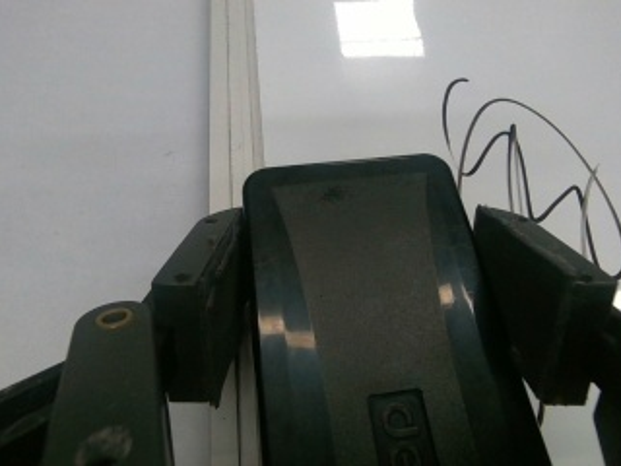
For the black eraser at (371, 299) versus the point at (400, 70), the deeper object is the point at (400, 70).
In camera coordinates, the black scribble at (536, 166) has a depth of 14.2 cm.
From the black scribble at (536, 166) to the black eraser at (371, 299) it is 9.7 cm.
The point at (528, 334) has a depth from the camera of 7.4 cm.
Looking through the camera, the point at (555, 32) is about 16.9 cm away.
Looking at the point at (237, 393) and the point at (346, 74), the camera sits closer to the point at (237, 393).
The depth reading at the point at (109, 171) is 14.5 cm.
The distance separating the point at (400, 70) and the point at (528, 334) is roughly 11.7 cm.
